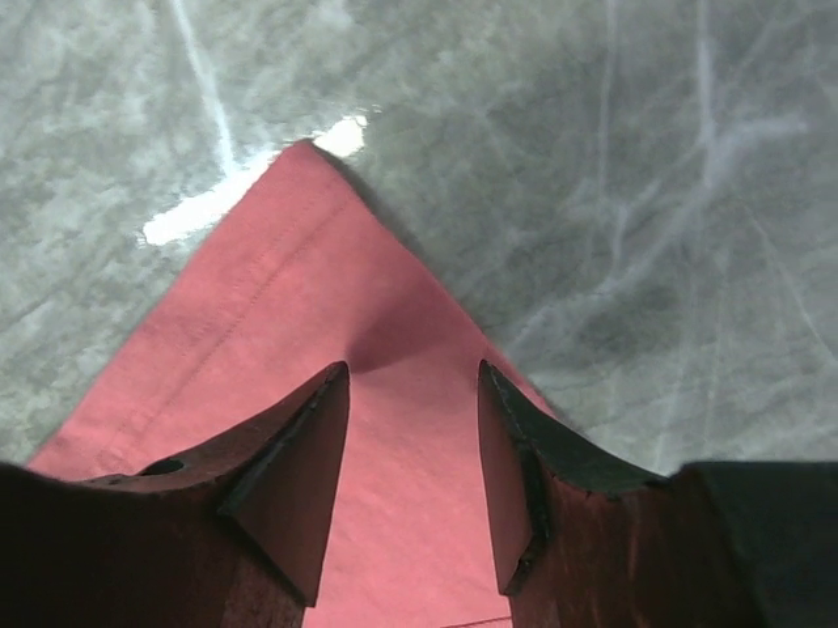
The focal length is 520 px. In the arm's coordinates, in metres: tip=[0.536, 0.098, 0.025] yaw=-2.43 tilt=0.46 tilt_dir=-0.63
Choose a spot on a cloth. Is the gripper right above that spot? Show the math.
Cloth: pixel (301, 284)
Going straight down, the gripper lands at: (413, 367)
Gap right in the picture ≈ -0.031 m
Gap up in the picture ≈ 0.027 m
Picture right, in the arm's axes = (cos(yaw), sin(yaw)) = (cos(-2.43), sin(-2.43)) = (-0.757, -0.653)
Picture up, in the arm's axes = (-sin(yaw), cos(yaw)) = (0.653, -0.757)
Move = gap right × picture right + gap up × picture up = -0.031 × (-0.757, -0.653) + 0.027 × (0.653, -0.757) = (0.041, 0.000) m
New position = tip + move = (0.536, 0.098) + (0.041, 0.000) = (0.577, 0.098) m
Distance to move = √(0.041² + 0.000²) = 0.041 m
Lined up (within 0.02 m)? 0.041 ≥ 0.02, so no
